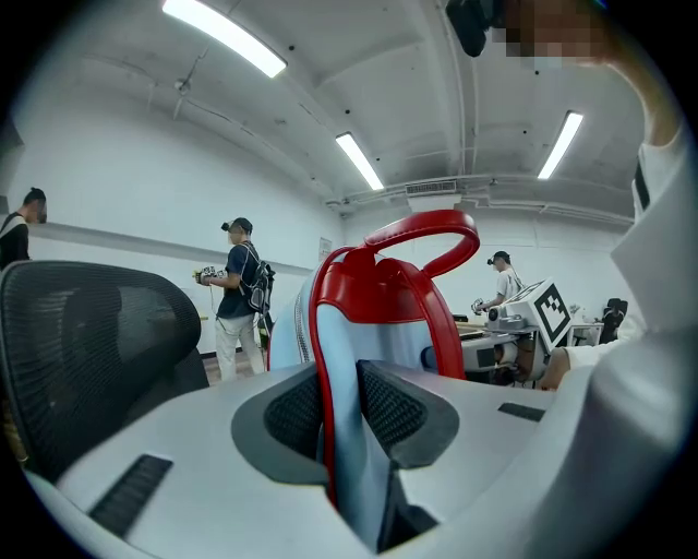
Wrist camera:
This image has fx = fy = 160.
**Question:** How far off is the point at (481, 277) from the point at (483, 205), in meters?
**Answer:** Looks like 1.470 m.

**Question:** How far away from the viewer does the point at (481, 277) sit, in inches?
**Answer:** Roughly 113.2 in from the viewpoint.

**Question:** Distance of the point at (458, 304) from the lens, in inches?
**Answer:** 121.3 in.

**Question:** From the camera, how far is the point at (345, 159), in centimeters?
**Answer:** About 259.4 cm.

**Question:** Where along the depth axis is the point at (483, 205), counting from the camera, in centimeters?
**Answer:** Roughly 256.6 cm from the viewpoint.

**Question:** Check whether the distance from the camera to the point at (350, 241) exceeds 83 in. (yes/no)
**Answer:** yes

